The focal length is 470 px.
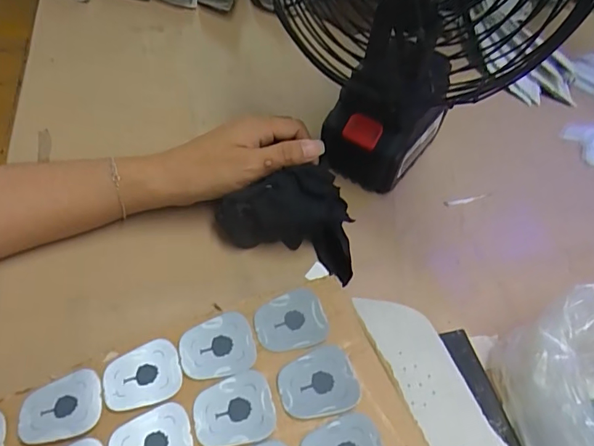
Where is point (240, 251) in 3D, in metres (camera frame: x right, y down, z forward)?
(-0.043, 0.021, 0.358)

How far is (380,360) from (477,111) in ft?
1.12

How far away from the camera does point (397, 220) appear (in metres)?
0.40

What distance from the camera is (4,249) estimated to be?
32.0 cm

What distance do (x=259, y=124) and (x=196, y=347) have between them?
17.9 centimetres

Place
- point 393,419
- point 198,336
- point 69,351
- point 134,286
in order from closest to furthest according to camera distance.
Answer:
point 393,419, point 198,336, point 69,351, point 134,286

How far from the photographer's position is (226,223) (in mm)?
351

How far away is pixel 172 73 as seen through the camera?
1.694 feet

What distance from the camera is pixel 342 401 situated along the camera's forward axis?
0.759ft

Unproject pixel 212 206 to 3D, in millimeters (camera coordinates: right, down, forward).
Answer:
(-65, -12, 361)

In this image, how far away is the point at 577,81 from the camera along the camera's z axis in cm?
53.5

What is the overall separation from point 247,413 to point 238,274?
0.13 metres

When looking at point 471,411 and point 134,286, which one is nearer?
point 471,411

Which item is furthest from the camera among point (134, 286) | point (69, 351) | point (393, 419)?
point (134, 286)

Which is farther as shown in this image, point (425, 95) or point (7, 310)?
point (425, 95)

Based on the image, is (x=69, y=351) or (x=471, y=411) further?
(x=69, y=351)

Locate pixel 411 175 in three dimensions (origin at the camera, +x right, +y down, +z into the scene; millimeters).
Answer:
(105, -43, 432)

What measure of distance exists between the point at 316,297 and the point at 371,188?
0.565ft

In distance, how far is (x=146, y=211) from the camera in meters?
0.37

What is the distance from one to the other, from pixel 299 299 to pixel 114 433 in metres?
0.11

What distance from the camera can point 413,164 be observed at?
43.5 cm

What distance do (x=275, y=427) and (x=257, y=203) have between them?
157mm

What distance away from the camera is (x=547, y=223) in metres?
0.41
